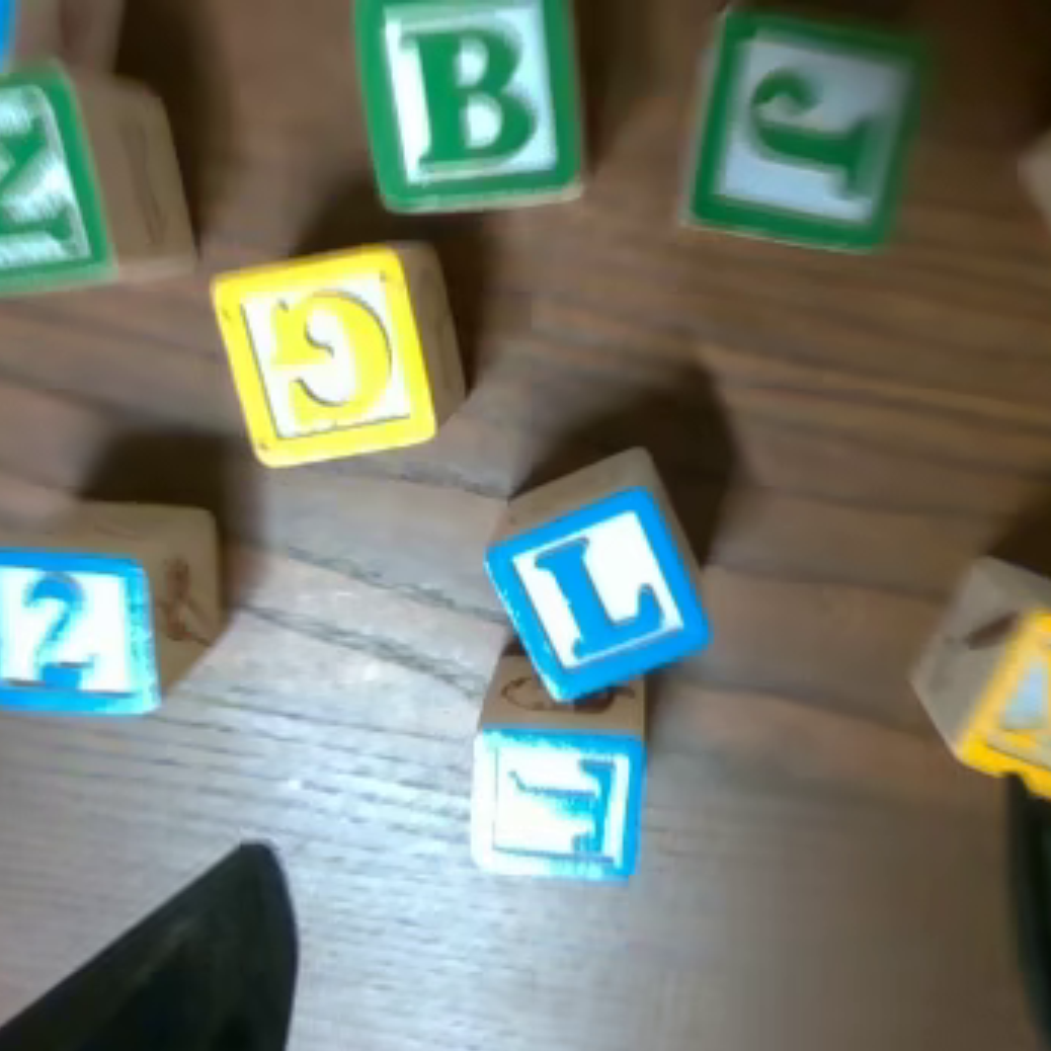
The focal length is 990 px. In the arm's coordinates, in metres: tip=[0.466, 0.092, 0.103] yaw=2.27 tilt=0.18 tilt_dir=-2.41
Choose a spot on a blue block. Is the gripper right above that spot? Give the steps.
Blue block: at (557, 779)
Going straight down, the gripper lands at: (624, 641)
Error right in the picture ≈ -0.012 m
Error up in the picture ≈ -0.027 m
Picture right, in the arm's axes = (cos(yaw), sin(yaw)) = (cos(2.27), sin(2.27)) = (-0.644, 0.765)
Picture up, in the arm's axes = (-sin(yaw), cos(yaw)) = (-0.765, -0.644)
Move = error right · picture right + error up · picture up = -0.012 · (-0.644, 0.765) + (-0.027) · (-0.765, -0.644) = (0.028, 0.008) m
New position = tip + move = (0.466, 0.092) + (0.028, 0.008) = (0.494, 0.100) m
Distance to move = √(0.028² + 0.008²) = 0.029 m
Lined up (within 0.02 m)? 0.029 ≥ 0.02, so no
